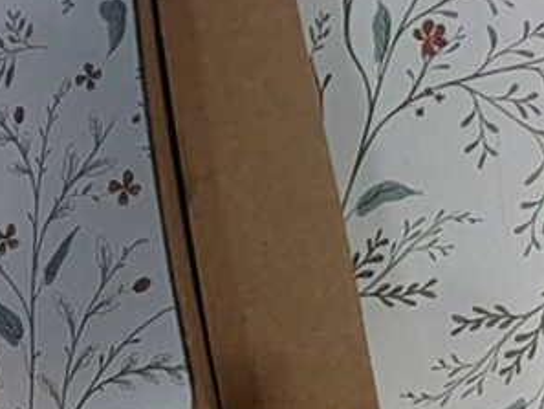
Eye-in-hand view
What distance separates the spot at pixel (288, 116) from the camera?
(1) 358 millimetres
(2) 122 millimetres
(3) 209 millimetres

(2)

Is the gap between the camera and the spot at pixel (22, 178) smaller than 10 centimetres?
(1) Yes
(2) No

(2)

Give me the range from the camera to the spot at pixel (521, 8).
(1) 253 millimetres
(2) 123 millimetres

(1)

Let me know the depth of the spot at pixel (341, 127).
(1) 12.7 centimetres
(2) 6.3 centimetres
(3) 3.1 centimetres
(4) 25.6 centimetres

(4)

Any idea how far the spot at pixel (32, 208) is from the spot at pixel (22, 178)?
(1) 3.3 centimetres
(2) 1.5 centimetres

(2)

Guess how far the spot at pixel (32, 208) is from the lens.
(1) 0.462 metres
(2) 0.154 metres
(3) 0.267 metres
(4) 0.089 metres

(3)

